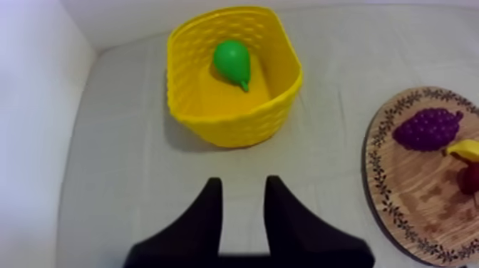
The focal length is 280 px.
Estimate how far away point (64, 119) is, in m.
0.524
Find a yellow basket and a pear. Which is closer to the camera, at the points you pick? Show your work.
Yellow basket: pixel (235, 128), depth ≈ 37.7 cm
Pear: pixel (232, 63), depth ≈ 46.9 cm
Compare the depths: 37.7 < 46.9
Answer: yellow basket
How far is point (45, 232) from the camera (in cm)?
40.7
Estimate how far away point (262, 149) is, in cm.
45.5
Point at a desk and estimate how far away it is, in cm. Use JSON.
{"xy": [128, 186], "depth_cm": 45.4}
